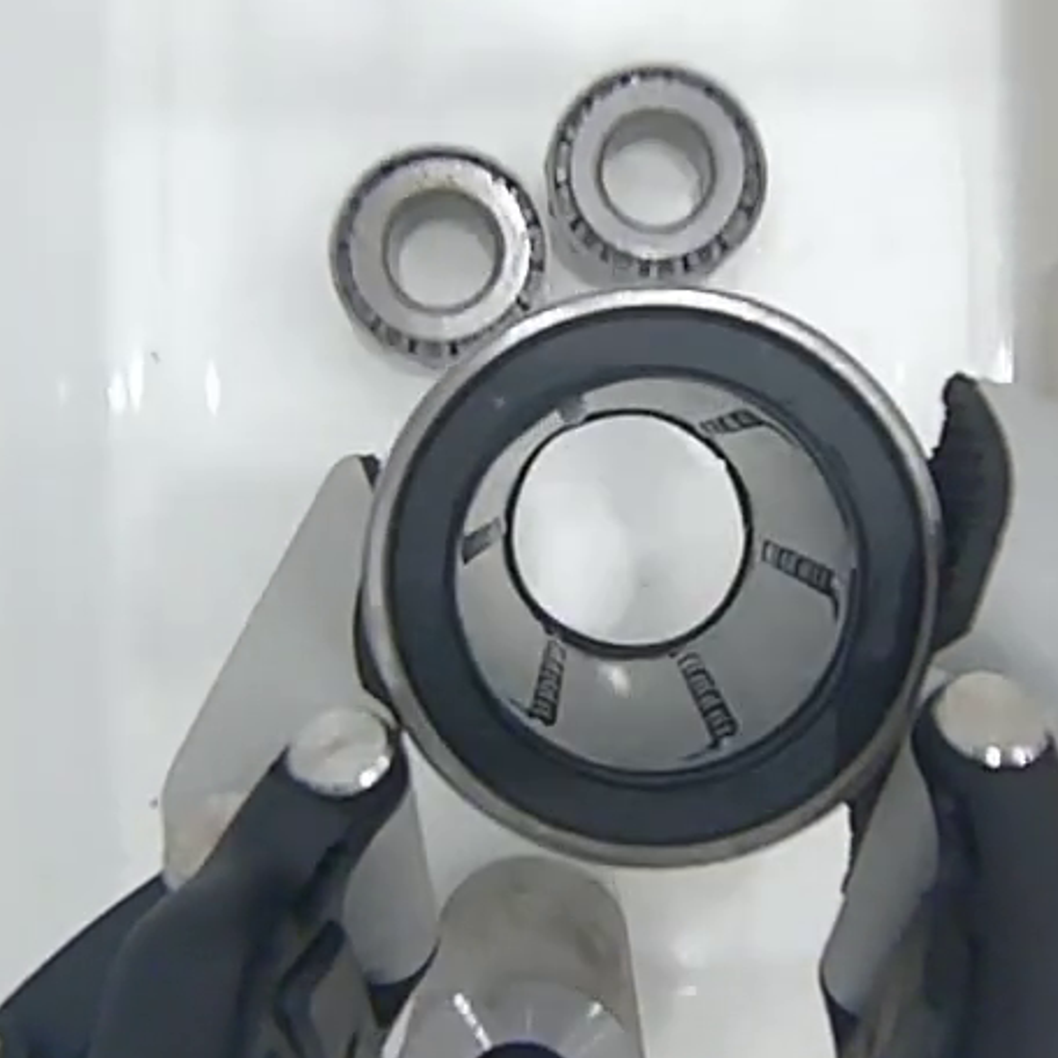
<question>Depth of the large black-rimmed cylindrical bearing at <829, 499> from the viewer? Reply in plain English.</question>
<answer>Depth: 10.2 cm.</answer>
<question>width of the large black-rimmed cylindrical bearing at <829, 499>? Reply in plain English.</question>
<answer>Probably around 4.9 cm.</answer>
